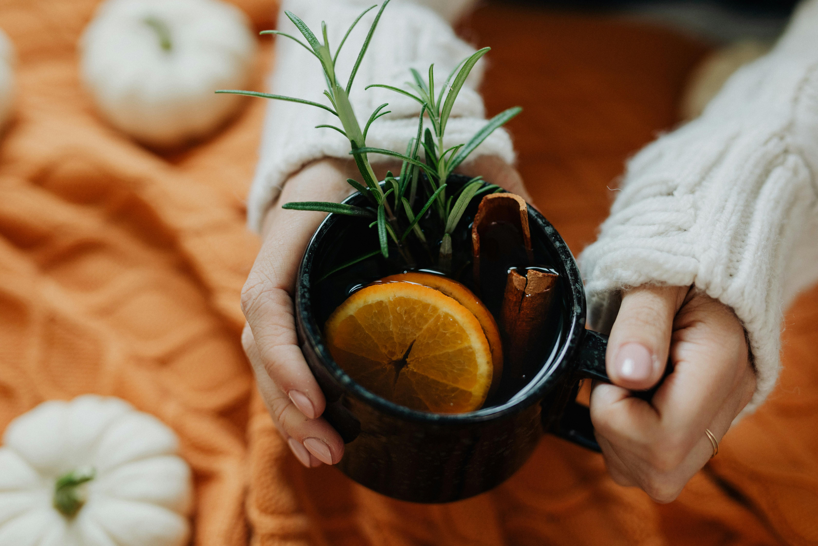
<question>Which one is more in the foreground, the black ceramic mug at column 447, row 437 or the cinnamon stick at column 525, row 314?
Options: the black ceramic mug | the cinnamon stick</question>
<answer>the black ceramic mug</answer>
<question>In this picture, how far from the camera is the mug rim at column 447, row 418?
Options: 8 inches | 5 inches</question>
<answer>8 inches</answer>
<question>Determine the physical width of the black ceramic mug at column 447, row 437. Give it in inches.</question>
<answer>3 inches.</answer>
